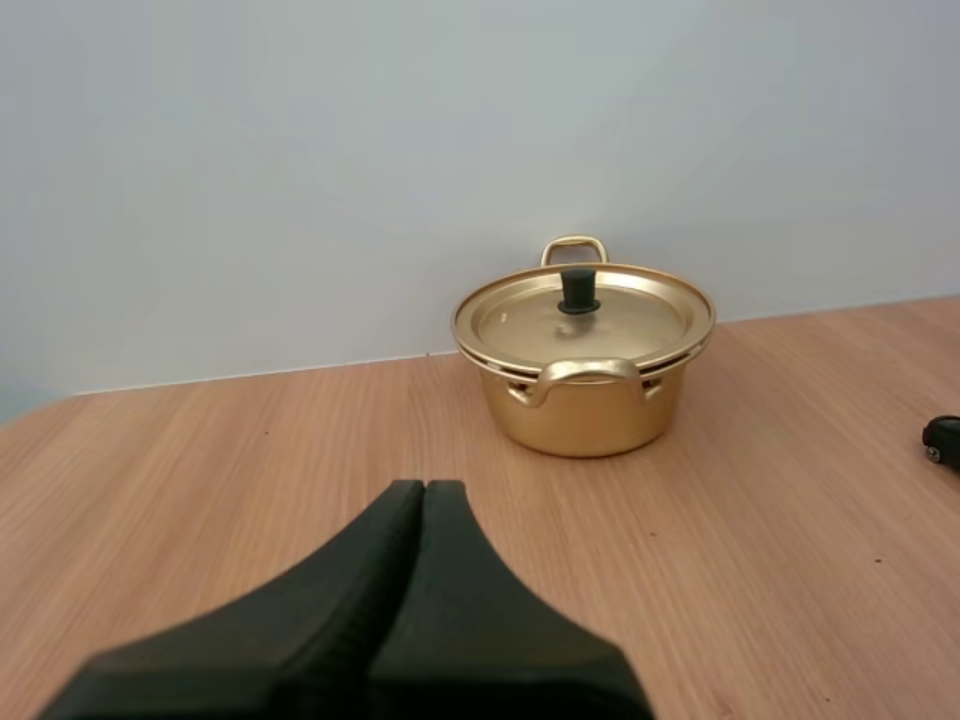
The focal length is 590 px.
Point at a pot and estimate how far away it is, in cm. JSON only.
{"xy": [585, 386], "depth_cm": 31.2}
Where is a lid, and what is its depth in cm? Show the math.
Pixel: (548, 314)
Edge pixels: (458, 309), (709, 298)
Size in the image = √((709 - 458)² + (309 - 298)²) = 251 px
Real size ≈ 16.8 cm
Depth = focal length × real size / size in the image = 590 × 16.8 / 251 = 39.5 cm
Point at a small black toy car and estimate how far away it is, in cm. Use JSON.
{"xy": [938, 434], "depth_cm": 33.0}
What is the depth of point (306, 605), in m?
0.068
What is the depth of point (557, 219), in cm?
46.4
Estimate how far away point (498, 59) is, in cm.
40.5
